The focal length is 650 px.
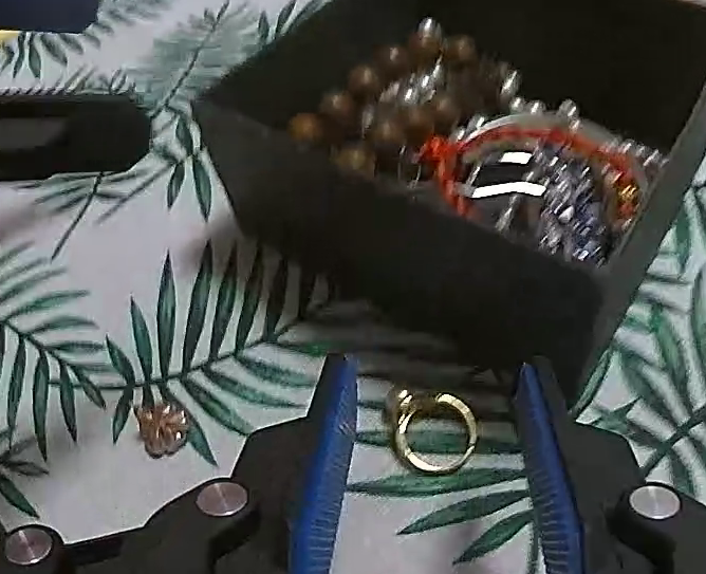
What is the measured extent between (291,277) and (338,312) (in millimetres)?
22

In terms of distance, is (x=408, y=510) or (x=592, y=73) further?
(x=592, y=73)

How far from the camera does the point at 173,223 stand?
23.5 centimetres

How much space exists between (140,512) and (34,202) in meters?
0.155

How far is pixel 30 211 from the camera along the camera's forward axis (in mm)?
255

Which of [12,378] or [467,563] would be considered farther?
[12,378]

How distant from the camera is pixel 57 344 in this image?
0.685 feet

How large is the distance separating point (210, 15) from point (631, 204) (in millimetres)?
260

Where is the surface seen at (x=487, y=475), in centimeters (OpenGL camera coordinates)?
(3.3, -4.8, -15.9)

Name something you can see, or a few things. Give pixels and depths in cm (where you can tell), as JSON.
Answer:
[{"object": "black open box", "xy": [397, 243], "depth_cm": 16.0}, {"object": "gold ring", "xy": [431, 429]}, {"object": "red cord bracelet", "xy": [535, 148]}]

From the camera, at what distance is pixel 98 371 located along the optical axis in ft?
0.653

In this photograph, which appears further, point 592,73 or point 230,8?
point 230,8

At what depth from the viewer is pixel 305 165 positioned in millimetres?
162

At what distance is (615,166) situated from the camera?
0.599 feet

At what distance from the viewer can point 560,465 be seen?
3.55 inches

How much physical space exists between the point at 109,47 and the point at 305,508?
32.7 centimetres

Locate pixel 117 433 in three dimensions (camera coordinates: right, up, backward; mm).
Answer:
(-71, -45, -184)

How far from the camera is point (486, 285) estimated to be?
0.486 feet
